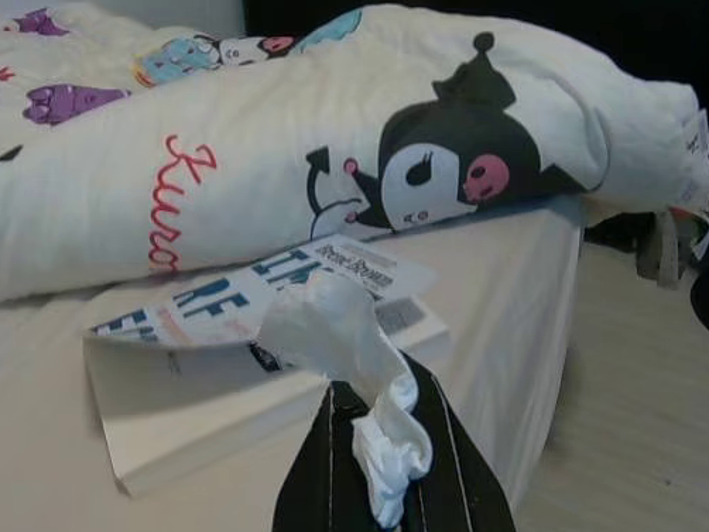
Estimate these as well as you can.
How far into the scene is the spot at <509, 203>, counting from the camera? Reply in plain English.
The photo places the spot at <509, 203> at a depth of 19.8 in.
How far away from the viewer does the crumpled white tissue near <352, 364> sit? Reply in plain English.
The crumpled white tissue near <352, 364> appears at a camera distance of 3.5 in.
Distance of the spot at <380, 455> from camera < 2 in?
Nope
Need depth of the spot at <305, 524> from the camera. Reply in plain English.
The spot at <305, 524> appears at a camera distance of 2.8 in.
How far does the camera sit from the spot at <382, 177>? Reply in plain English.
The estimated depth of the spot at <382, 177> from the camera is 17.1 in.
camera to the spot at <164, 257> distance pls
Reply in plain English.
The photo places the spot at <164, 257> at a depth of 16.7 in.
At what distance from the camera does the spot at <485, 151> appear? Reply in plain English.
The range from the camera to the spot at <485, 151> is 17.5 in.
